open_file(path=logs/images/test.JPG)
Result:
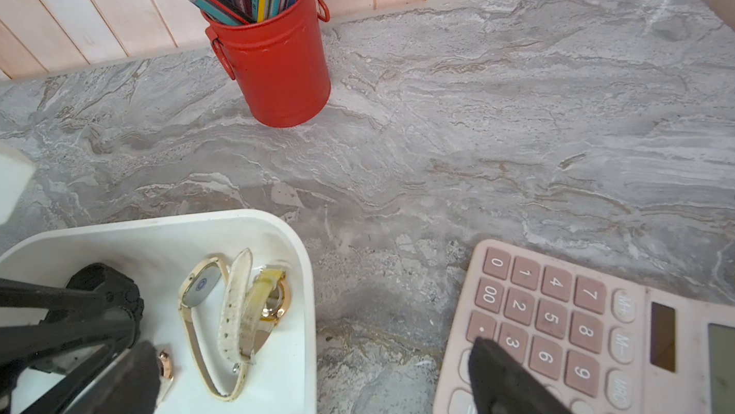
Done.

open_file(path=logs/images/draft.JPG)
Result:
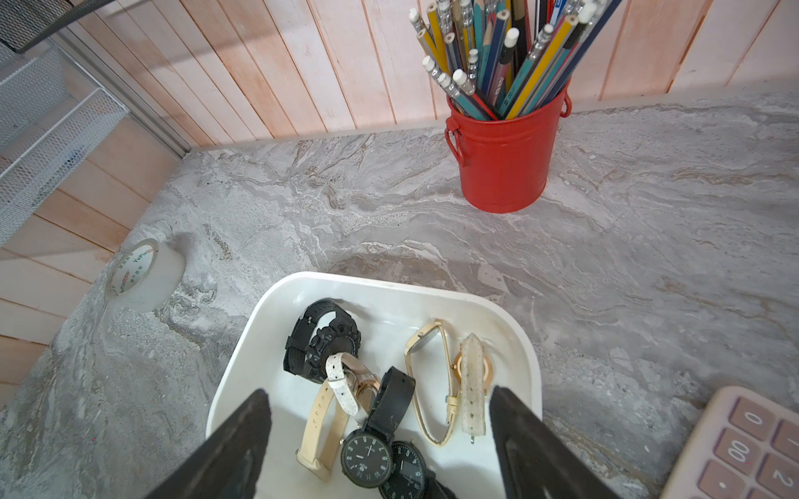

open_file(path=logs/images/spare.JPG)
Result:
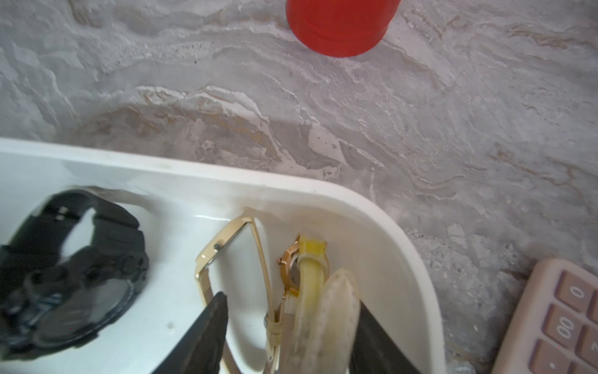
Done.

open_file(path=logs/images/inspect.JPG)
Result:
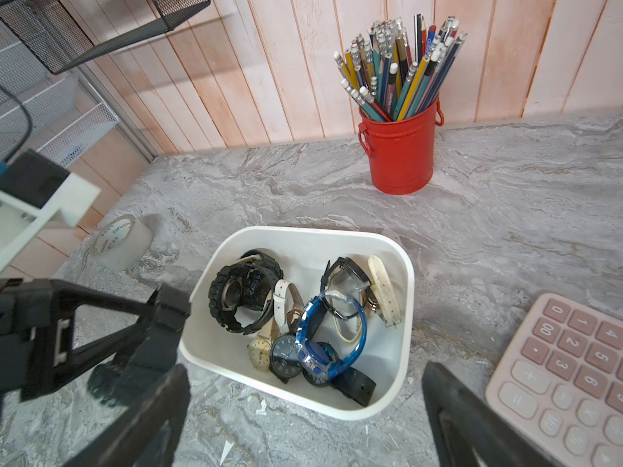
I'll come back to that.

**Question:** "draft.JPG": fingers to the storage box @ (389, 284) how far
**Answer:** That's about 5.8 inches.

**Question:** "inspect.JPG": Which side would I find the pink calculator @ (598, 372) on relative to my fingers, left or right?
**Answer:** Pretty sure it's right.

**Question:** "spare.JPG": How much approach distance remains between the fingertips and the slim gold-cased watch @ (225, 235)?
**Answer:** Roughly 1.4 inches.

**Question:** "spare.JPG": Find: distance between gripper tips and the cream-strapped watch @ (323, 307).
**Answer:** Roughly 1.3 inches.

